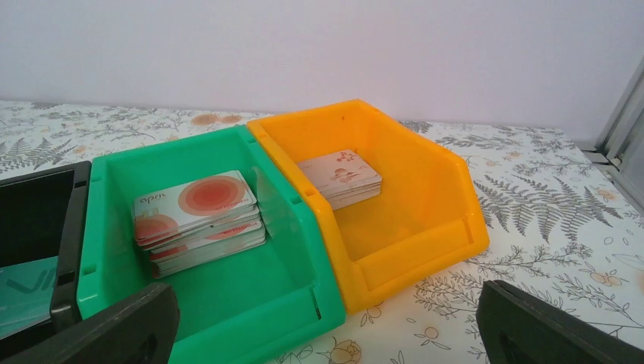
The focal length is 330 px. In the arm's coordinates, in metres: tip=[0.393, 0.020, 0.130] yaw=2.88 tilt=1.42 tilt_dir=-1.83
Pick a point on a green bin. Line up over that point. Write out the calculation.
Green bin: pixel (254, 291)
Spot straight below the gripper: below the picture
Error right in the picture ≈ -0.058 m
Error up in the picture ≈ 0.093 m
Picture right, in the arm's axes = (cos(yaw), sin(yaw)) = (cos(2.88), sin(2.88)) = (-0.966, 0.259)
Picture up, in the arm's axes = (-sin(yaw), cos(yaw)) = (-0.259, -0.966)
Move = error right · picture right + error up · picture up = -0.058 · (-0.966, 0.259) + 0.093 · (-0.259, -0.966) = (0.032, -0.105) m
New position = tip + move = (0.393, 0.020) + (0.032, -0.105) = (0.425, -0.085) m
Length of the move = √(0.032² + (-0.105)²) = 0.110 m
Lined up to begin with (within 0.02 m)? 0.110 ≥ 0.02, so no
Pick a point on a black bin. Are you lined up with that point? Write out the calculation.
Black bin: pixel (43, 196)
Spot straight below the gripper: below the picture
Error right in the picture ≈ -0.208 m
Error up in the picture ≈ 0.123 m
Picture right, in the arm's axes = (cos(yaw), sin(yaw)) = (cos(2.88), sin(2.88)) = (-0.966, 0.259)
Picture up, in the arm's axes = (-sin(yaw), cos(yaw)) = (-0.259, -0.966)
Move = error right · picture right + error up · picture up = -0.208 · (-0.966, 0.259) + 0.123 · (-0.259, -0.966) = (0.169, -0.173) m
New position = tip + move = (0.393, 0.020) + (0.169, -0.173) = (0.562, -0.153) m
Length of the move = √(0.169² + (-0.173)²) = 0.242 m
Lined up (within 0.02 m)? 0.242 ≥ 0.02, so no
